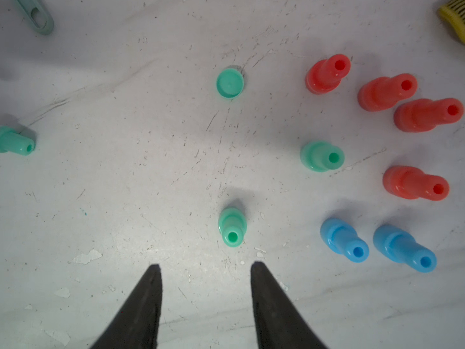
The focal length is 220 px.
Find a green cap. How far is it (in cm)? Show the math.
Pixel: (230, 81)
Edge pixels: (219, 93), (240, 73)
Apparent size = sqrt((240 - 219)^2 + (93 - 73)^2) = 29 px
True size: about 2.7 cm
Depth = focal length * true size / apparent size = 220 * 2.7 / 29 = 20.5 cm
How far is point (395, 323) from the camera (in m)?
0.199
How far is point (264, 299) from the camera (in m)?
0.076
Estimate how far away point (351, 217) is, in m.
0.202
